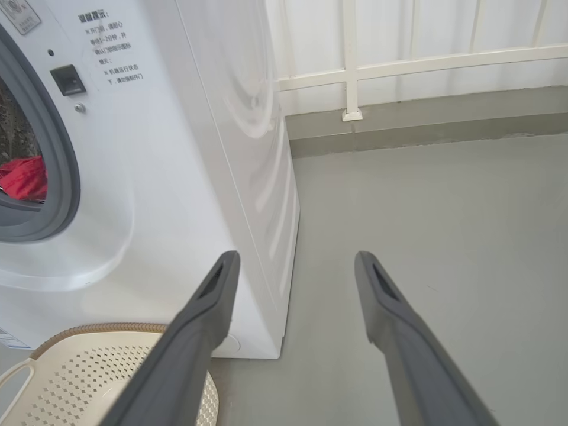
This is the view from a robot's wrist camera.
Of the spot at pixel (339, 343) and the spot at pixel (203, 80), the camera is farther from the spot at pixel (339, 343).
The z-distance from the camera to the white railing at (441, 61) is 38.8 in.
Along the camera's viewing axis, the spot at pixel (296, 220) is 28.9 in out.
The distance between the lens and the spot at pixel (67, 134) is 10.7 in.
